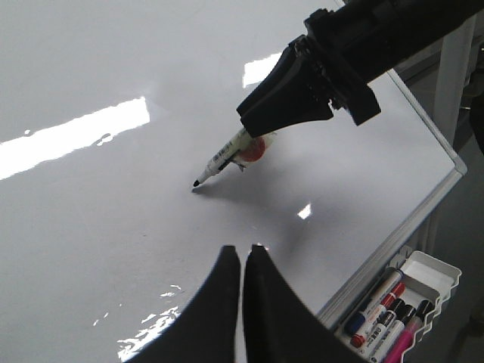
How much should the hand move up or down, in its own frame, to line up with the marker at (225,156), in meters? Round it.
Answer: Shift 0.04 meters down.
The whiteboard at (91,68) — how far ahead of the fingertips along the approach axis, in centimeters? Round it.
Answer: 26 centimeters ahead.
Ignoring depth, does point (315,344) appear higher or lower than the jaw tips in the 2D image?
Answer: Point (315,344) is lower in the 2D image.
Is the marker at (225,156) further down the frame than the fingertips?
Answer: No.
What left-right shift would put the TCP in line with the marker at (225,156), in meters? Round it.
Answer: Roughly 0.01 meters left.
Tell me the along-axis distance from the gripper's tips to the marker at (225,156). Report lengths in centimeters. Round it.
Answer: 22 centimeters from the fingertips.
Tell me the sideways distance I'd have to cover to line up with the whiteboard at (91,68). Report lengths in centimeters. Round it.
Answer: Looks like 14 centimeters left.
